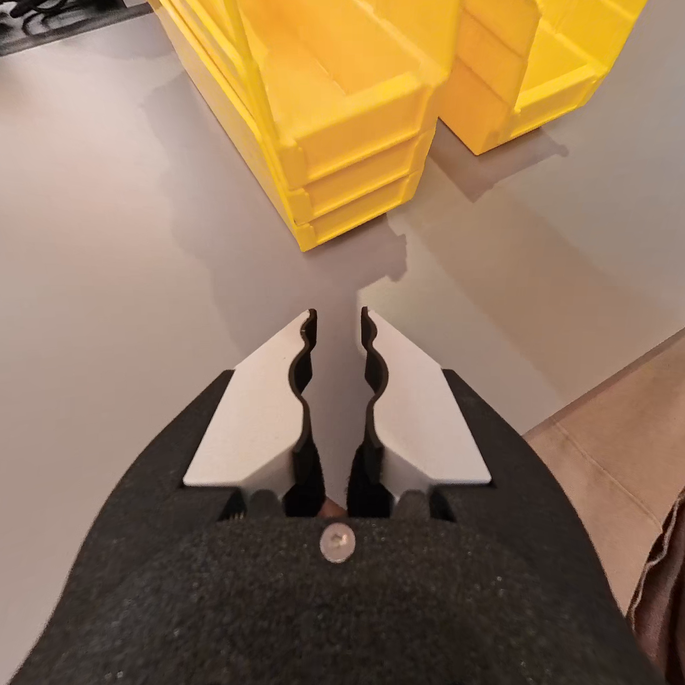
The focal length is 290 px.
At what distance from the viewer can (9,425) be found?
0.622 ft

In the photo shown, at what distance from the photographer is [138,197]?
0.250 metres

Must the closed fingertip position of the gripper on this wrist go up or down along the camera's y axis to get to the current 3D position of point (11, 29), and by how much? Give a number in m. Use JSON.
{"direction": "up", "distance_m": 0.341}

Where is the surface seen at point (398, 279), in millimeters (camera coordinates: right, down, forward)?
(44, -49, 225)

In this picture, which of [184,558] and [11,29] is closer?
[184,558]

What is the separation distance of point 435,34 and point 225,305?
199mm

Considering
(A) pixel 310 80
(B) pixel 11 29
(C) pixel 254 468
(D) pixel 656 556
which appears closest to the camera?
(C) pixel 254 468

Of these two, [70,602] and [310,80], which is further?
[310,80]

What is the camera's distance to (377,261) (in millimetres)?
230

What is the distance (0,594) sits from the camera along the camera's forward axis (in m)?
0.161

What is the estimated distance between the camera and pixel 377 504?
0.574ft

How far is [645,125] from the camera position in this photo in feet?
0.903

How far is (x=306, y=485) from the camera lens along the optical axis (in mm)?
178

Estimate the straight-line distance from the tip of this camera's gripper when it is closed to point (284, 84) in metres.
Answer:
0.242

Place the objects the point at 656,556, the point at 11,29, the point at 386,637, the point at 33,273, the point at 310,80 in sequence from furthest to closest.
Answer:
the point at 11,29 → the point at 310,80 → the point at 33,273 → the point at 656,556 → the point at 386,637

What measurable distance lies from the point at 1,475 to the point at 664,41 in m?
0.714

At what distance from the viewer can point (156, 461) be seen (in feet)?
0.219

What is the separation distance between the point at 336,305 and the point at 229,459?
161 mm

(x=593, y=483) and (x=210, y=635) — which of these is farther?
(x=593, y=483)

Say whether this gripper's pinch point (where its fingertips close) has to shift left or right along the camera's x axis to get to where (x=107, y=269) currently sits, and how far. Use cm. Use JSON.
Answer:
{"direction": "left", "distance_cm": 18.6}

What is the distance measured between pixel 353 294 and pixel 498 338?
0.111m

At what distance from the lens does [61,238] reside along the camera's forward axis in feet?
0.776

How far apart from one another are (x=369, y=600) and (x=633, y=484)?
0.258 m

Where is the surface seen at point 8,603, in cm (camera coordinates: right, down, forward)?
(-18.6, 14.5, 16.0)

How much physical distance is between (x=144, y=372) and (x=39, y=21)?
0.461 m

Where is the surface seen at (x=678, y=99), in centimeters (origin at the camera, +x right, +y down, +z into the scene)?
(33.4, -24.2, 28.6)

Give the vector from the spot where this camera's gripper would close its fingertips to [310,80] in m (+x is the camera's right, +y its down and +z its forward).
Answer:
(-0.028, -0.216, 0.100)
